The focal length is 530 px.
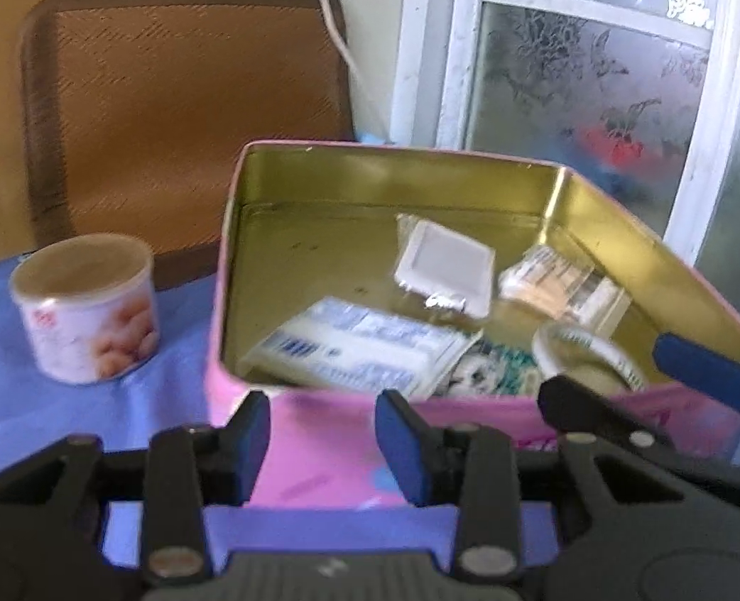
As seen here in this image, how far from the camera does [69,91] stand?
1.254 ft

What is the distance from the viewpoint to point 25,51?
1.137 feet

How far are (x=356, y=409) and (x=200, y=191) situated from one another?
1.281 feet

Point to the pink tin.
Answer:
[361, 425]

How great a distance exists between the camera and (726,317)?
278 millimetres

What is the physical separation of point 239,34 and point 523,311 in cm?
37.3

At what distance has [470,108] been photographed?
65.3 cm

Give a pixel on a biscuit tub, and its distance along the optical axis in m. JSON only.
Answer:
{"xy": [84, 308], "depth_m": 0.239}

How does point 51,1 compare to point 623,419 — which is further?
point 51,1

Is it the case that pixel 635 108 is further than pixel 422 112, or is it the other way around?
pixel 422 112

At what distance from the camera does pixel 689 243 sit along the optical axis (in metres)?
0.434

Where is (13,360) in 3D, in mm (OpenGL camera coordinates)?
(-211, -38, -262)

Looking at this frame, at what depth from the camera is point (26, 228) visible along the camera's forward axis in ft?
1.354

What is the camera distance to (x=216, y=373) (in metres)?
0.184

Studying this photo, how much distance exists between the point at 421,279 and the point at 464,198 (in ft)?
0.552

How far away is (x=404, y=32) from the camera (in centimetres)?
62.3

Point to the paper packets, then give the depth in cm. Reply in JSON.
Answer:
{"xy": [368, 343], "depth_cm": 27.2}

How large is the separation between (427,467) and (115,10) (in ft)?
1.527

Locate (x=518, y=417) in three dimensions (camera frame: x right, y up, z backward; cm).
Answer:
(5.7, -4.5, -19.5)

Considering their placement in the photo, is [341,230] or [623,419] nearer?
[623,419]
